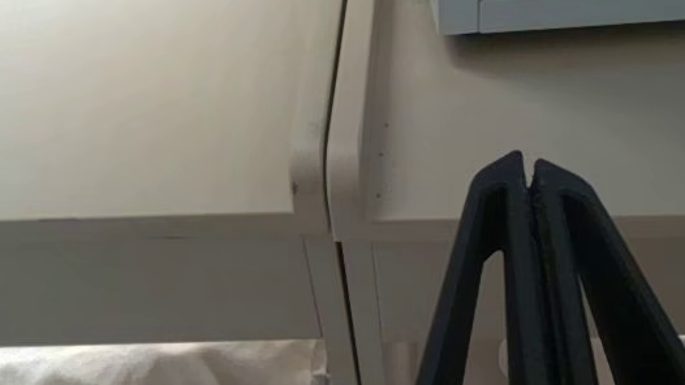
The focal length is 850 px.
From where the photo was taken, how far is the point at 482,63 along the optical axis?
18.46 inches

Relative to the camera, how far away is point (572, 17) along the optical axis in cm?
45.6

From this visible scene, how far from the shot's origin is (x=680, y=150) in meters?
0.401

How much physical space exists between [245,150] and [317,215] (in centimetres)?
6.0

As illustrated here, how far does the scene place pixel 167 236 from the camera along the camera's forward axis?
0.406 meters

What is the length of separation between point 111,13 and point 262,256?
210 millimetres

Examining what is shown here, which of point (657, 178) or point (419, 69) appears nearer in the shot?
point (657, 178)

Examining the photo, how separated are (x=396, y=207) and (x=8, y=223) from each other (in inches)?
6.87

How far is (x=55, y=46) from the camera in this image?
0.512 meters

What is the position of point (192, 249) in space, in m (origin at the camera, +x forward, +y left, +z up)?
(0.410, 0.069, -0.027)

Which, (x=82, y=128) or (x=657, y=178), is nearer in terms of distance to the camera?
(x=657, y=178)

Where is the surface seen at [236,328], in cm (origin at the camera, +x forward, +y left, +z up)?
(45.1, 5.4, -7.1)

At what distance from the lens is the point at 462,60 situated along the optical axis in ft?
1.545

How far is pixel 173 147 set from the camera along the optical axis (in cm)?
43.3

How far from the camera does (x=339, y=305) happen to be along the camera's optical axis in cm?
43.9

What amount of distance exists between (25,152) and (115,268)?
0.075m

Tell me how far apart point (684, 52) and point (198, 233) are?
0.279 metres

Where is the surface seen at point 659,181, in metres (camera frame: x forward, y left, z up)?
(0.386, -0.149, 0.005)

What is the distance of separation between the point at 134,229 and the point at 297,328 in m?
0.102

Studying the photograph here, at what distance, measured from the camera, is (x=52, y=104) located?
0.469 metres
